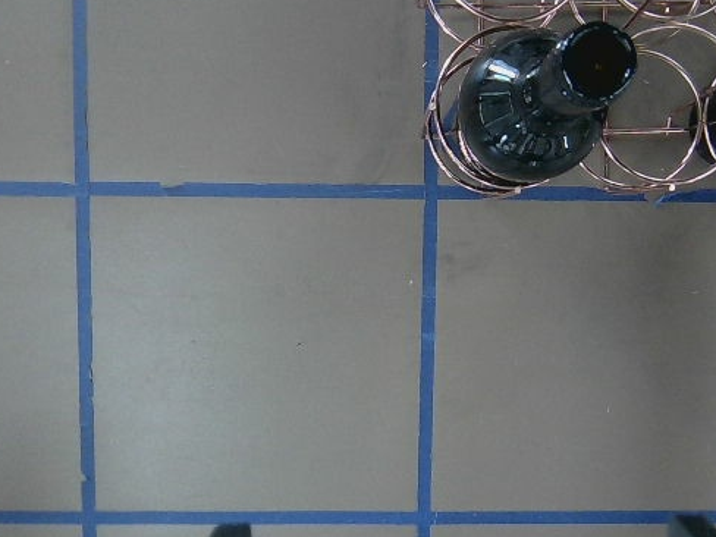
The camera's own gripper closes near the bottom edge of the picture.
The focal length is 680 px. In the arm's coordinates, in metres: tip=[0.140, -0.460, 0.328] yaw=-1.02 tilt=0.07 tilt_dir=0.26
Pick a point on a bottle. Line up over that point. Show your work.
Bottle: pixel (540, 88)
Going straight down, the gripper lands at: (415, 350)
Error right in the picture ≈ 0.043 m
Error up in the picture ≈ 0.130 m
Picture right, in the arm's axes = (cos(yaw), sin(yaw)) = (cos(-1.02), sin(-1.02)) = (0.523, -0.852)
Picture up, in the arm's axes = (-sin(yaw), cos(yaw)) = (0.852, 0.523)
Move = error right * picture right + error up * picture up = 0.043 * (0.523, -0.852) + 0.130 * (0.852, 0.523) = (0.133, 0.031) m
Goal = tip + move = (0.140, -0.460) + (0.133, 0.031) = (0.273, -0.429) m
Distance to move = sqrt(0.133^2 + 0.031^2) = 0.137 m
Lined up before moving (within 0.02 m)? 0.137 >= 0.02, so no
